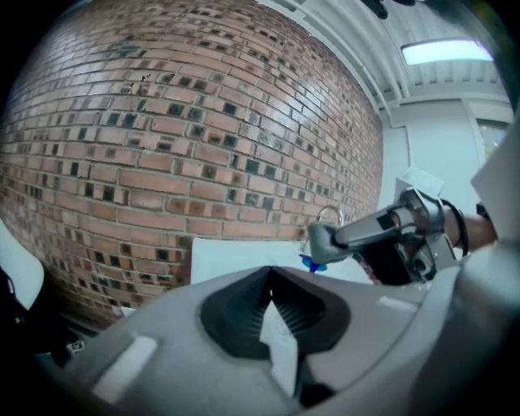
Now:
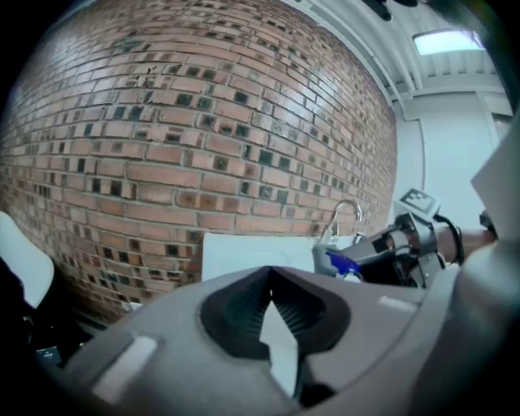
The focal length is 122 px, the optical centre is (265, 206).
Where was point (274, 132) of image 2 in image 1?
[260, 142]
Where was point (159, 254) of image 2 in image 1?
[150, 259]
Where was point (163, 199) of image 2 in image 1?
[154, 205]
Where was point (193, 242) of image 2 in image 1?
[182, 247]
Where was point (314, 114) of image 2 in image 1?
[300, 125]
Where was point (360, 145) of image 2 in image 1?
[345, 153]
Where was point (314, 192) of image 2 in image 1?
[299, 199]
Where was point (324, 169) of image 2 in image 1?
[309, 176]
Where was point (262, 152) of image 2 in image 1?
[248, 161]
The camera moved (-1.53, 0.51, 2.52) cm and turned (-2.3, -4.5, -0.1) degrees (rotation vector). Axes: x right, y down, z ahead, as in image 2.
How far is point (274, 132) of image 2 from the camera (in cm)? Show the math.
Same point in image 1: (260, 142)
Lens distortion: too large to triangulate
Depth by eye: about 39.9 cm
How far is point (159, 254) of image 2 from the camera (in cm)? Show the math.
Same point in image 1: (150, 259)
Lens distortion: too large to triangulate
Depth by eye: about 32.2 cm
